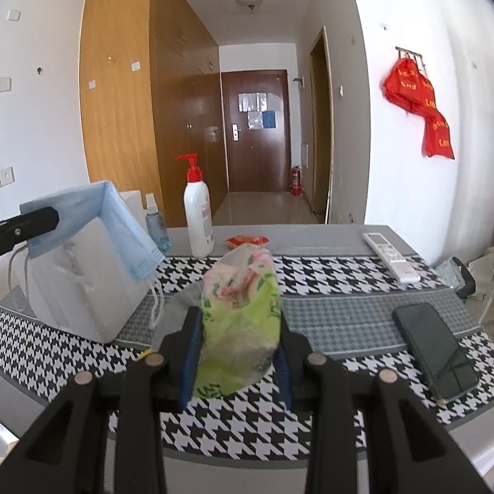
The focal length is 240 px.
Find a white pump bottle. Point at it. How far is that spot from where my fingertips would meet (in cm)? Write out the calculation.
Where the fingertips would meet: at (236, 317), depth ≈ 12.9 cm
White pump bottle: at (198, 219), depth ≈ 44.1 cm
Forward = object depth - fingertip depth = 44.1 - 12.9 = 31.2 cm
Right of the fingertips ≈ -6.7 cm
Down from the fingertips ≈ -9.5 cm
Distance = √(forward² + right² + down²) = √(31.2² + (-6.7)² + (-9.5)²) = 33.3 cm
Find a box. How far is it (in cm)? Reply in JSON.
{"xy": [91, 282], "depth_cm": 24.4}
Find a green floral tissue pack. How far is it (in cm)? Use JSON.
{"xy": [240, 310], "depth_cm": 10.2}
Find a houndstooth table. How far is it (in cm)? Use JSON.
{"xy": [333, 266], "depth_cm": 41.5}
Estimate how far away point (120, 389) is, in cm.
6.7
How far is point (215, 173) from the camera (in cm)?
308.6
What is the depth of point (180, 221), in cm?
187.2
